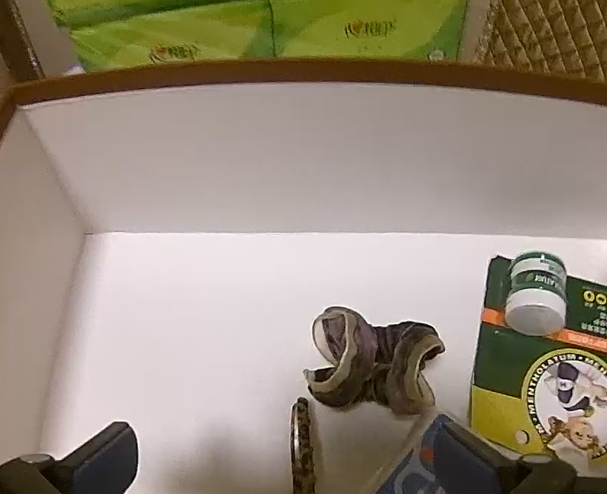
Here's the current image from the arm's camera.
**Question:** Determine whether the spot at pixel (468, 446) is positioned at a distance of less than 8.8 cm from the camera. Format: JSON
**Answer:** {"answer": false}

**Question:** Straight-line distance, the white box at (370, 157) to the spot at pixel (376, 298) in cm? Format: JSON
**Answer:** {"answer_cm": 7.5}

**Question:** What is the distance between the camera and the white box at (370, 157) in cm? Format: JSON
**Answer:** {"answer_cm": 25.8}

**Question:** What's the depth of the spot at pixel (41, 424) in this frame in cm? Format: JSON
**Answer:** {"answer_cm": 23.9}

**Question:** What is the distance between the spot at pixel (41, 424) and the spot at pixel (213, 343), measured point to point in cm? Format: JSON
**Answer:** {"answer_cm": 9.9}

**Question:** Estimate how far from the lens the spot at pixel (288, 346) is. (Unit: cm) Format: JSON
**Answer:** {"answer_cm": 27.0}

